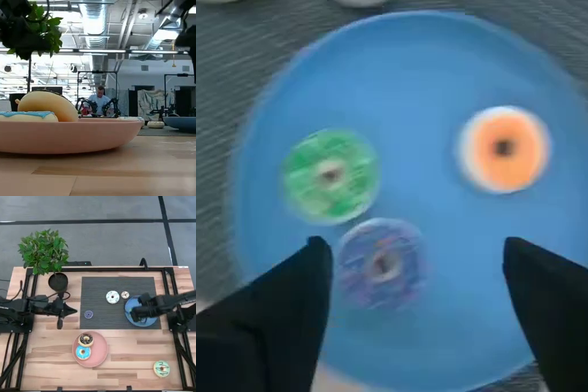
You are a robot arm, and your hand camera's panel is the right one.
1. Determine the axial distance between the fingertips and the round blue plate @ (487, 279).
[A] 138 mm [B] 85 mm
B
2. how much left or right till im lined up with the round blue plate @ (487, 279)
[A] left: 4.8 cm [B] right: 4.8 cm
B
